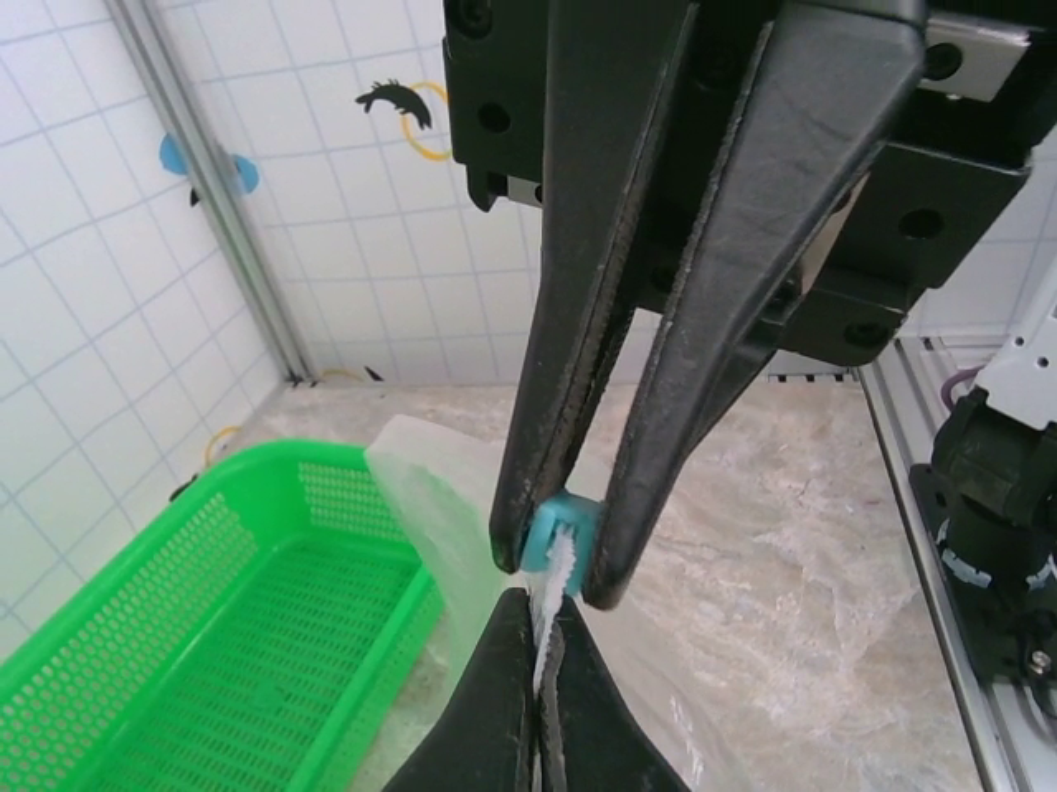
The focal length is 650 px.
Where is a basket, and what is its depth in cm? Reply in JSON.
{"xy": [199, 629], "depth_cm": 54.5}
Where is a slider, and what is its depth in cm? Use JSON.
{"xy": [557, 527], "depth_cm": 8.1}
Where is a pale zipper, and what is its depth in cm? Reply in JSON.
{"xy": [547, 596], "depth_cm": 8.2}
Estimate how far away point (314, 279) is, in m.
0.849
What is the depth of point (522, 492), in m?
0.078
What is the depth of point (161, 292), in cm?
72.4
